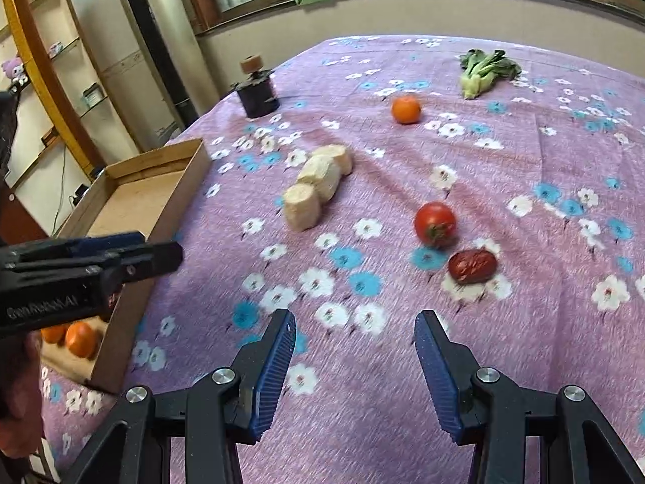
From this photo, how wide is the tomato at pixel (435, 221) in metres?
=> 0.03 metres
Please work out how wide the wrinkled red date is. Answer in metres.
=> 0.02 metres
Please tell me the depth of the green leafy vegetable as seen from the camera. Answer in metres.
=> 0.34 metres
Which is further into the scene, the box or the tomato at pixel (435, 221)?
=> the box
